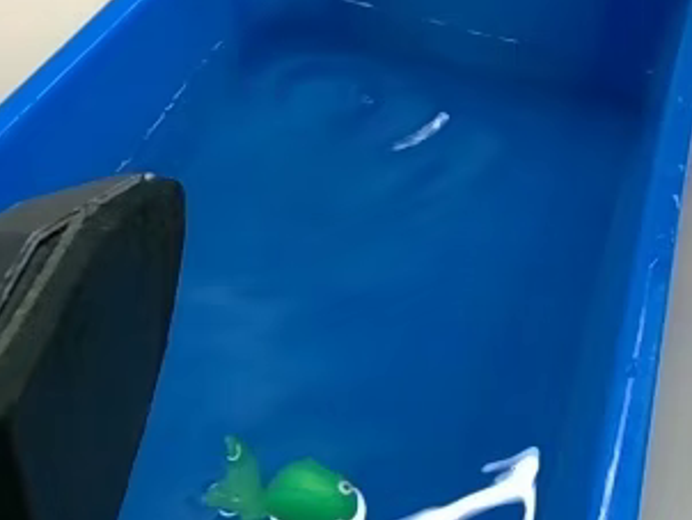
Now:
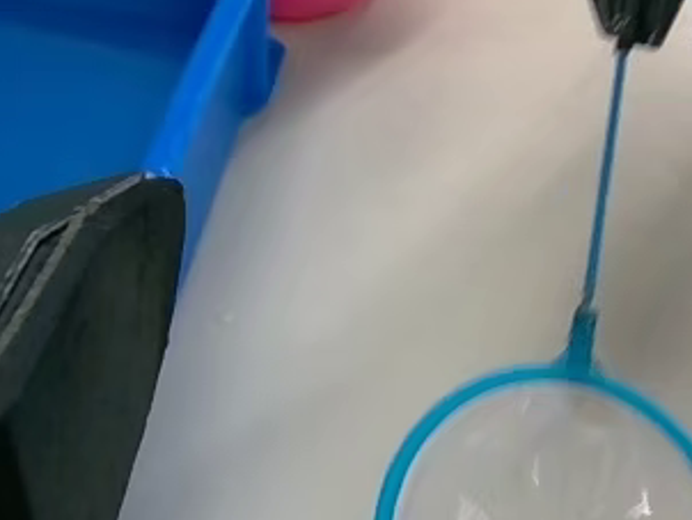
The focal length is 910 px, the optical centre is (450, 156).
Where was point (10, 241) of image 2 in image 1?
on the gripper
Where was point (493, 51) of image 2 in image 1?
out of view
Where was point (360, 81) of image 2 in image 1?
out of view
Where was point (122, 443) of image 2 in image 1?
on the gripper
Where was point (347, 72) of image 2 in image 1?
out of view
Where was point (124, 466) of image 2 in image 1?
on the gripper
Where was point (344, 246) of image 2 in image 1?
out of view
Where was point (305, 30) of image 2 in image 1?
hidden
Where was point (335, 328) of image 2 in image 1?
out of view
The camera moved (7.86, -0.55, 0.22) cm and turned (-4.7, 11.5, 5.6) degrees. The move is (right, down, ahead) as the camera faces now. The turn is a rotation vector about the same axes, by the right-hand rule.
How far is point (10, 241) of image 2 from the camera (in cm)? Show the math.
Same point in image 1: it moves with the camera, so can't triangulate
Estimated depth ≈ 7.1 cm
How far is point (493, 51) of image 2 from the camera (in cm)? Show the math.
Same point in image 1: out of view, so can't triangulate
Estimated depth ≈ 39.4 cm
